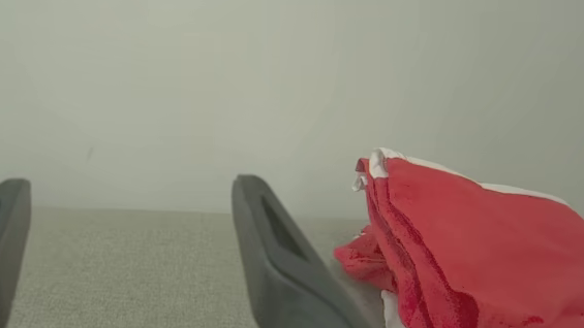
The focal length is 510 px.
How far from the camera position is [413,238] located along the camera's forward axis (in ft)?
1.072

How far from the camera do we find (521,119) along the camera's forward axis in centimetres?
66.3

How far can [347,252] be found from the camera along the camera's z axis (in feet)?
1.275

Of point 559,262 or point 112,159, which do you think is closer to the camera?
point 559,262

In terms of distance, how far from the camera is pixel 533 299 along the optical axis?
0.293 metres

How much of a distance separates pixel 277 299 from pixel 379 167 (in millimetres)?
297

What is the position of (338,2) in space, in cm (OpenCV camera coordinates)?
(4.6, -17.5, 58.8)

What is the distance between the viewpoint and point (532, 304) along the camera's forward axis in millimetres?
288

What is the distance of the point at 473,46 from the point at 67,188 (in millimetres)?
495

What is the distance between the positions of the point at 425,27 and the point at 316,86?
0.416ft

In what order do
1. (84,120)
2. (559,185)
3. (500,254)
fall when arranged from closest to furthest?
1. (500,254)
2. (84,120)
3. (559,185)

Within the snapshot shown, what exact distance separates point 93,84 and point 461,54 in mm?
412

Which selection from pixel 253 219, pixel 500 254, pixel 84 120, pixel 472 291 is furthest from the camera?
pixel 84 120

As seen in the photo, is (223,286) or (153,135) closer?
(223,286)

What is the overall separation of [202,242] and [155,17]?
0.932ft

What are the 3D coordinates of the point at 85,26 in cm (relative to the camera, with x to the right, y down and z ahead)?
(-23.1, -15.9, 54.5)

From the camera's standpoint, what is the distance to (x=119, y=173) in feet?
1.984

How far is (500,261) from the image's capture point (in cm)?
31.9

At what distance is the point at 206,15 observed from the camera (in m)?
0.567

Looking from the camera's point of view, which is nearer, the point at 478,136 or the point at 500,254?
the point at 500,254

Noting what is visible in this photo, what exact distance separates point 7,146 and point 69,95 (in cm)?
10.7

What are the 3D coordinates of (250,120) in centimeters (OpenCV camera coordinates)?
(-4.9, -5.2, 61.2)

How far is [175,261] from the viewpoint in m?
0.376
